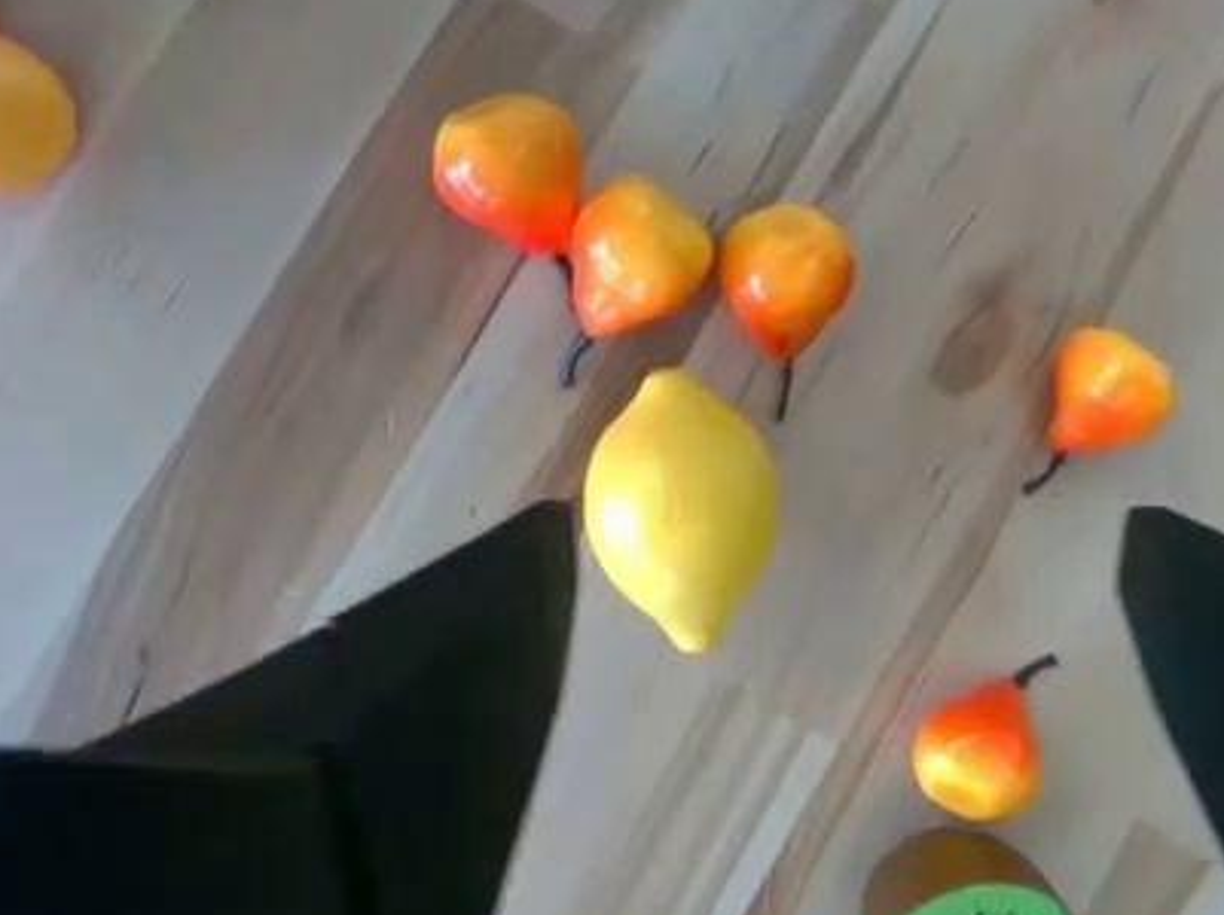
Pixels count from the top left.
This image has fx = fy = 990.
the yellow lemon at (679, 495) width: 5 cm
